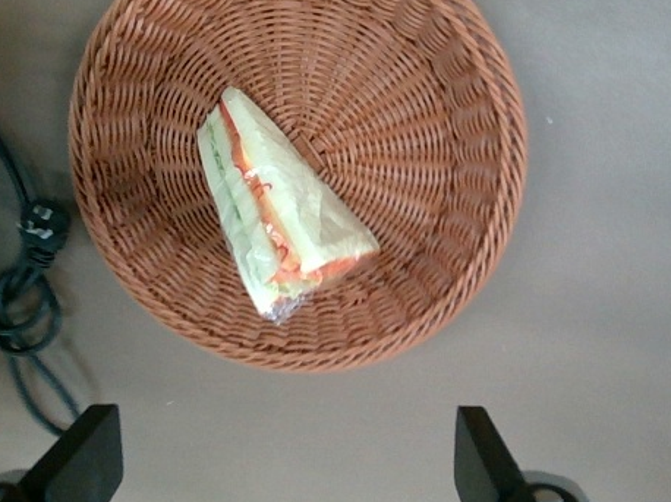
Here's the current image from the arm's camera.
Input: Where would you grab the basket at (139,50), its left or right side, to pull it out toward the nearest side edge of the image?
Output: Left
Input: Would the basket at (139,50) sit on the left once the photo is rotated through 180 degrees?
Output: No
